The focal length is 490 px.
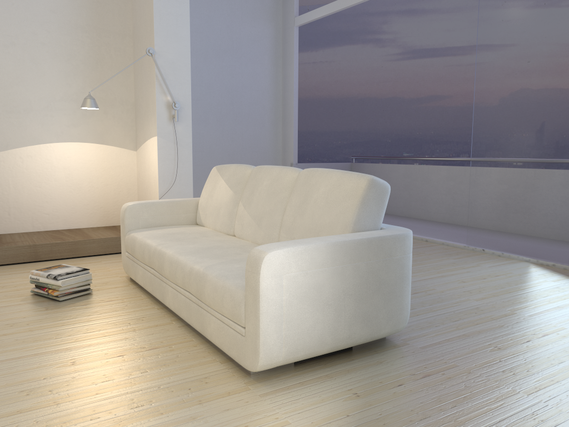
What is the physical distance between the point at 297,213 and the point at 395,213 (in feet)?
15.6

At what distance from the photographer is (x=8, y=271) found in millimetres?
3892

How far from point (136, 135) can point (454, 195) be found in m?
3.94

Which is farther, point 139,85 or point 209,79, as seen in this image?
point 209,79

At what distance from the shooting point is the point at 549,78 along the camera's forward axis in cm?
408

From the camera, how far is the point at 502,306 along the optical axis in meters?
3.06

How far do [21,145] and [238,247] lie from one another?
2963 millimetres

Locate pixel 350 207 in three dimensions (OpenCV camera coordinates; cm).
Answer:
(32, -3, 240)

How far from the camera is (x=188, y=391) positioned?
1.96 metres

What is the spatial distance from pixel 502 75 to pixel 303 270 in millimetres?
3393

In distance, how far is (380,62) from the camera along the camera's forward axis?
33.0 feet

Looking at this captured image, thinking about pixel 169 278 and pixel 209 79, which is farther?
pixel 209 79

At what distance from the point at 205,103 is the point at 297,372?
536cm

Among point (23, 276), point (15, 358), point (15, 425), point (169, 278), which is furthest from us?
point (23, 276)

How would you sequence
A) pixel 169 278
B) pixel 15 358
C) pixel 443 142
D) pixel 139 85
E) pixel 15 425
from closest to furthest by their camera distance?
pixel 15 425
pixel 15 358
pixel 169 278
pixel 139 85
pixel 443 142

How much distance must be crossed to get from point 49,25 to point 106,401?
4.08 m

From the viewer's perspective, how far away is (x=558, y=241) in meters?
4.10

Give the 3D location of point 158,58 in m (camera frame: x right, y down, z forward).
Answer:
(-1.17, -1.44, 4.58)

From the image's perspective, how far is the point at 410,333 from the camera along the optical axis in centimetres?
260

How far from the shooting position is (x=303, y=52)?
1053 cm

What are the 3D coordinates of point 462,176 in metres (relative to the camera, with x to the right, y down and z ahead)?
(2.23, -0.46, 6.18)

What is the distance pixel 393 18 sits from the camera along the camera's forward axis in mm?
9895

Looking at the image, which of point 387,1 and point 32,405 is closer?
point 32,405
